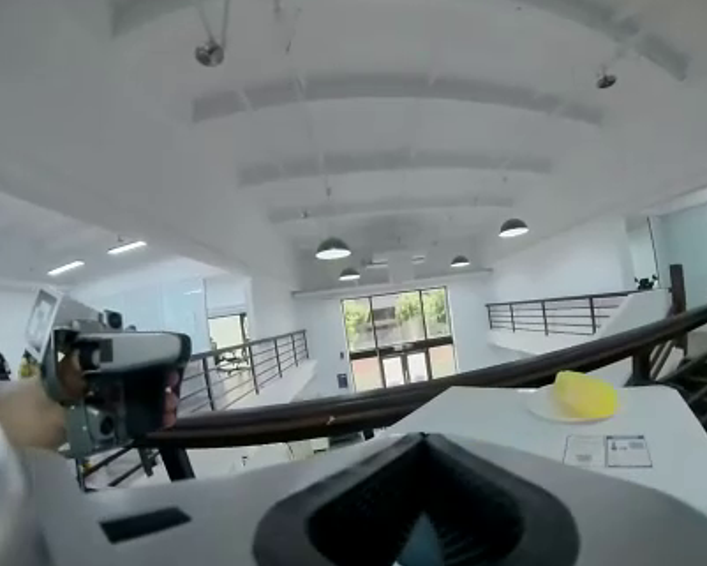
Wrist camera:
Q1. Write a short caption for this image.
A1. A wide-angle view from a white tabletop beside a railing in a bright, high-ceilinged building.

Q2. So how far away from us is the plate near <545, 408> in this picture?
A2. 30 cm

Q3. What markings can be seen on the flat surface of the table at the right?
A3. There is a rectangular printed marking with dark outlines, split into two parts.

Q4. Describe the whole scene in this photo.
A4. The photo looks out over a bright indoor space with white walls, a high white ceiling and dark railings. A white table in the foreground holds a yellow object on a pale plate, and a hand on the left holds a gripper-like device. Tall windows and glass doors in the background show greenery outside.

